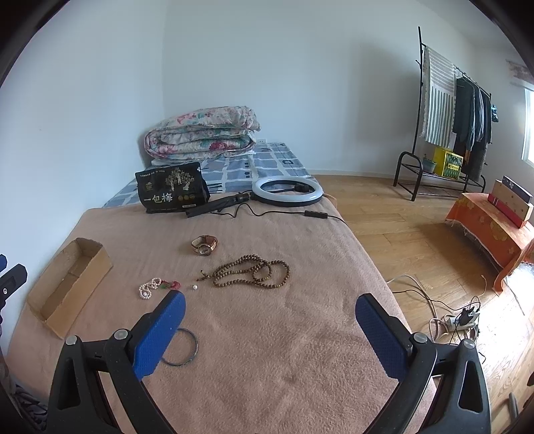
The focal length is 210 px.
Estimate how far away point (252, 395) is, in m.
0.214
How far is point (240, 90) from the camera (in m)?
1.368
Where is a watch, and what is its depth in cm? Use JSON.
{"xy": [204, 245], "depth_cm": 44.9}
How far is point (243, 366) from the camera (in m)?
0.252
